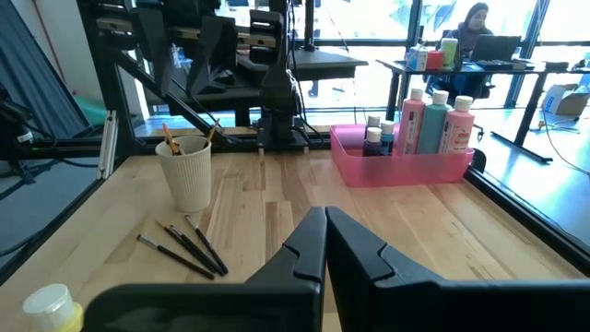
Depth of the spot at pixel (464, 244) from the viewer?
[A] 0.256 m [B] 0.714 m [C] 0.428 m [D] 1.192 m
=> C
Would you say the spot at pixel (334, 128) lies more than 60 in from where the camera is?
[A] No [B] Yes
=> A
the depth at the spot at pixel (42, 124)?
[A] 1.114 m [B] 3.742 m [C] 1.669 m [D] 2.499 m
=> D
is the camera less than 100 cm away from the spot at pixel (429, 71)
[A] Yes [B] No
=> B
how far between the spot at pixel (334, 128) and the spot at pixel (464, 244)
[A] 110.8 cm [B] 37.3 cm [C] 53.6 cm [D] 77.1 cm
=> B
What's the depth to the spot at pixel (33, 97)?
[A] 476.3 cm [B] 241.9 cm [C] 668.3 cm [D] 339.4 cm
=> B
